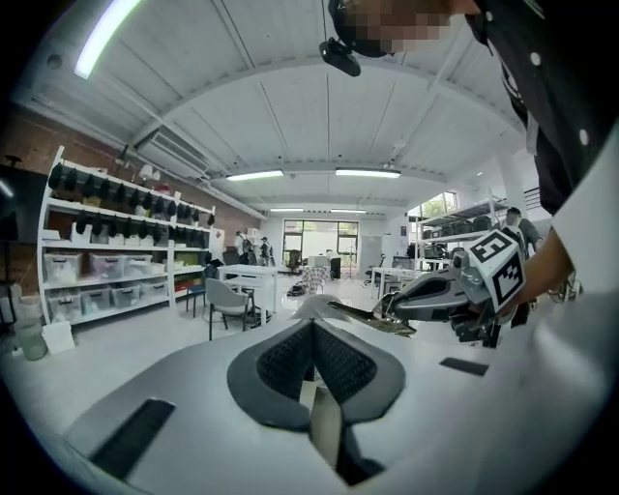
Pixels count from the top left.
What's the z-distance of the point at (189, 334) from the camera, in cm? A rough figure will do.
approx. 136cm
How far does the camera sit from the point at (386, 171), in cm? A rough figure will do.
approx. 223cm
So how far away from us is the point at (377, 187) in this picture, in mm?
approx. 3527mm
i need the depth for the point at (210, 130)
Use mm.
approx. 1664mm
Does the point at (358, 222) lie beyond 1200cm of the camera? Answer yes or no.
no
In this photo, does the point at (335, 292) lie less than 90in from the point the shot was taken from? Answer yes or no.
no
